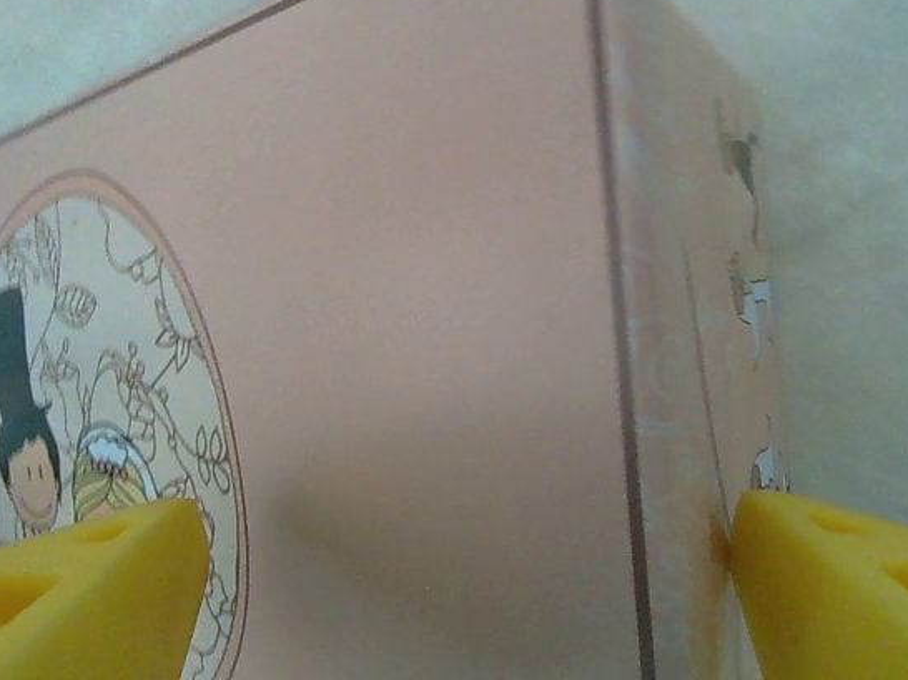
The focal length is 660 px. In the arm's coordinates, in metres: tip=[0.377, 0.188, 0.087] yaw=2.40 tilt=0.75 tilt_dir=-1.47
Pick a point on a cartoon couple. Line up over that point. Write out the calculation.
Cartoon couple: pixel (113, 476)
Going straight down, the gripper lands at: (465, 529)
Error right in the picture ≈ -0.075 m
Error up in the picture ≈ -0.001 m
Picture right, in the arm's axes = (cos(yaw), sin(yaw)) = (cos(2.40), sin(2.40)) = (-0.737, 0.675)
Picture up, in the arm's axes = (-sin(yaw), cos(yaw)) = (-0.675, -0.737)
Move = error right · picture right + error up · picture up = -0.075 · (-0.737, 0.675) + (-0.001) · (-0.675, -0.737) = (0.056, -0.050) m
Goal = tip + move = (0.377, 0.188) + (0.056, -0.050) = (0.433, 0.138) m
Length of the move = √(0.056² + (-0.050)²) = 0.075 m
Lined up already (within 0.02 m)? 0.075 ≥ 0.02, so no
